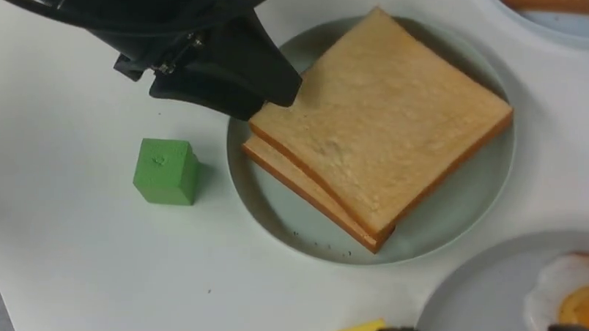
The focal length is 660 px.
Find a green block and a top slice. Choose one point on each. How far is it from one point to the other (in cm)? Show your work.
Green block: pixel (168, 164), depth: about 44.8 cm
Top slice: pixel (390, 116), depth: about 41.5 cm
Offset across the image: about 14.3 cm
Depth offset = 44.8 - 41.5 = 3.3 cm
Distance = sqrt(offset across the image^2 + depth offset^2) = sqrt(14.3^2 + 3.3^2) = 14.7 cm
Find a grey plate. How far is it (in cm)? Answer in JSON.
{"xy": [471, 325], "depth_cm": 39.8}
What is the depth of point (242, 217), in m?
0.46
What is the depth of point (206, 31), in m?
0.36
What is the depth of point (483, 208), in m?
0.41
